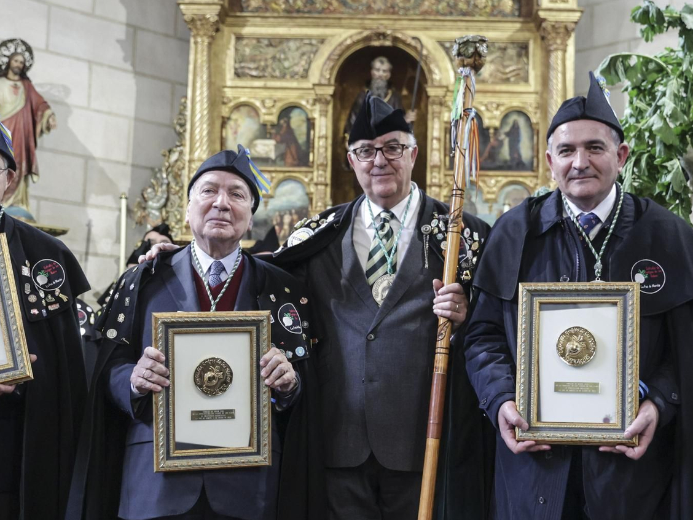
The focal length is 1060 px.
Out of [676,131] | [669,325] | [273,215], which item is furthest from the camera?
[273,215]

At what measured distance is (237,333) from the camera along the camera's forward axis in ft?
10.4

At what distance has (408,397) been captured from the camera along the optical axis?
3296mm

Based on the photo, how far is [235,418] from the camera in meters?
3.17

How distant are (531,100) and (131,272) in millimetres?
5974

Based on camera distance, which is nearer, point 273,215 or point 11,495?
point 11,495

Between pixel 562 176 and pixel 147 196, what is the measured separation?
686cm

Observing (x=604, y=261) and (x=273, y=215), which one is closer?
(x=604, y=261)

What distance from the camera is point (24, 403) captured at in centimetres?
344

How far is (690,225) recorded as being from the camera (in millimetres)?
3523

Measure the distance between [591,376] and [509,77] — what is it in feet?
20.8

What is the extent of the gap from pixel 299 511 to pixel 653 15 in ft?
7.83

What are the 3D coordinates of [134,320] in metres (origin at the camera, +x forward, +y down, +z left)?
(3.38, 0.19, 0.66)

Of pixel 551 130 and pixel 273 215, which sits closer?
pixel 551 130

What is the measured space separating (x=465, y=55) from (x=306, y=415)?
1.24 metres

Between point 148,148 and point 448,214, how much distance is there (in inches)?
267

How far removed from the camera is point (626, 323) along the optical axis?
2.87 metres

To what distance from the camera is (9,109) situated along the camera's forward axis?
28.9 feet

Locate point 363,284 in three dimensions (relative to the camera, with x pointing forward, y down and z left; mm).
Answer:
(3460, 79, -56)

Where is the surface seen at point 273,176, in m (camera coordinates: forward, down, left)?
(8.99, -0.69, 0.60)

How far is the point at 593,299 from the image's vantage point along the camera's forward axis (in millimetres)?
2914

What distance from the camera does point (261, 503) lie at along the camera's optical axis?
10.4 feet

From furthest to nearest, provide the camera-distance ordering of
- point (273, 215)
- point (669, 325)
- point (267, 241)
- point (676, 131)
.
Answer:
point (273, 215)
point (267, 241)
point (676, 131)
point (669, 325)
